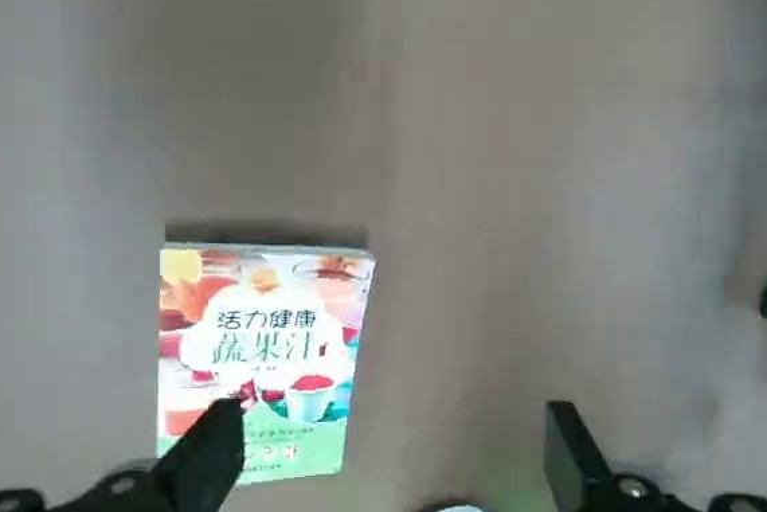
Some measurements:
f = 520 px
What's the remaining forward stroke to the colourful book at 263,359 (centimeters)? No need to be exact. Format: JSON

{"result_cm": 29}

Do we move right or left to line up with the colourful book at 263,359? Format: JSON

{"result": "left"}

